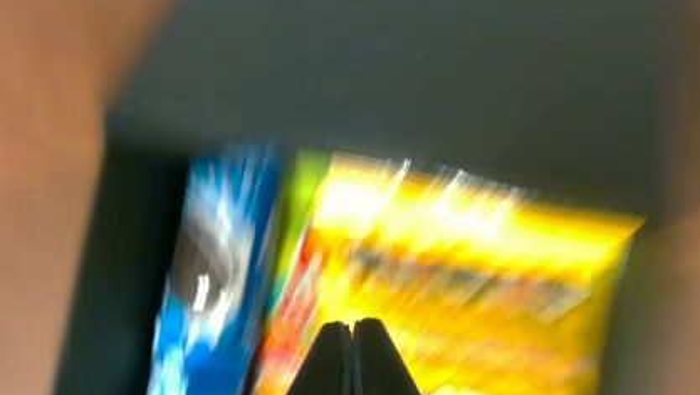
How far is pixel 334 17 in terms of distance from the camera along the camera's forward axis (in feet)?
0.800

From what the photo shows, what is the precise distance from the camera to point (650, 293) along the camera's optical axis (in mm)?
223

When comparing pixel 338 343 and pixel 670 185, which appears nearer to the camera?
pixel 338 343

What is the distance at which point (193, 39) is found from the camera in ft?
0.674

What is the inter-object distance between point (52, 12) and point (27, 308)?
6.47 inches

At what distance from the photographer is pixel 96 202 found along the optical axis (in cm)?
19.9

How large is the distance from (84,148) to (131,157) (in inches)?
4.03

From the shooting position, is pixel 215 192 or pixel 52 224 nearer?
pixel 215 192

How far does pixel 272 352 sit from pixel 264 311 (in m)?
0.017

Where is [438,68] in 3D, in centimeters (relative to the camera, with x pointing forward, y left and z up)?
(23.8, -3.9, 5.7)

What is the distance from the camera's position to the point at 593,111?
0.226 meters

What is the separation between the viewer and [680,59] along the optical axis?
222mm

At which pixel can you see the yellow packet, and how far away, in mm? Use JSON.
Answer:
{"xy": [484, 301], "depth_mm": 190}

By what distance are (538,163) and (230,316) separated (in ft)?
0.465

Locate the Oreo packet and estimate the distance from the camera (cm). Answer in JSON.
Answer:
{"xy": [207, 301], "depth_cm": 21.9}

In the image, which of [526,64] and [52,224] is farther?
[52,224]

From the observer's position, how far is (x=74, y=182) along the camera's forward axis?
290mm

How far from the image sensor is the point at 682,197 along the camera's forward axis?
0.725 feet

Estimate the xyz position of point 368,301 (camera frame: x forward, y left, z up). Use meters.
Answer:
(0.194, -0.006, -0.036)
